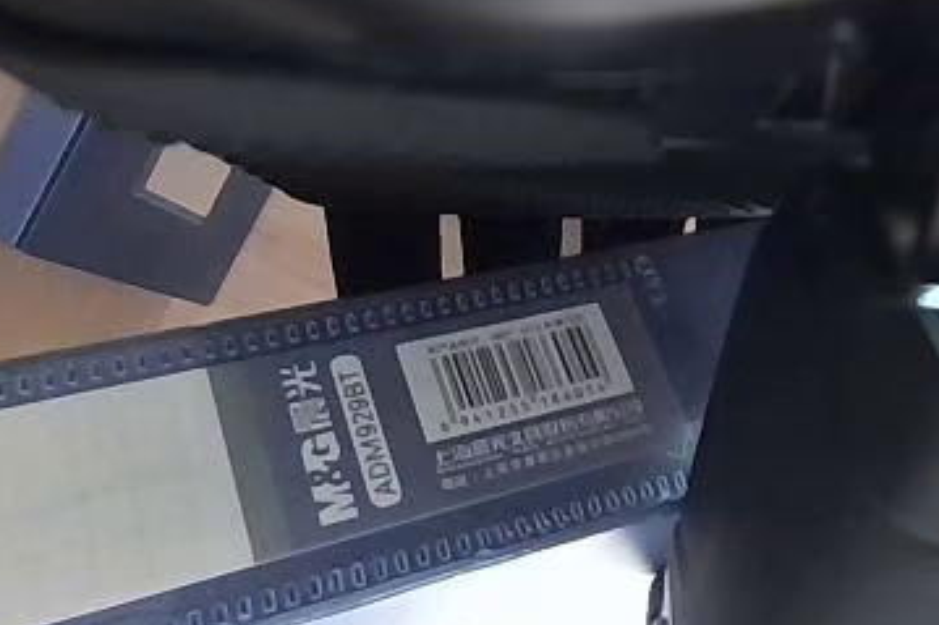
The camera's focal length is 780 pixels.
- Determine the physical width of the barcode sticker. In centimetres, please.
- Roughly 1.2 centimeters.
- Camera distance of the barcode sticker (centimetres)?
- It's about 8.6 centimeters away.
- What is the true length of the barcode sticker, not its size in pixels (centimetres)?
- About 2.3 centimeters, I think.
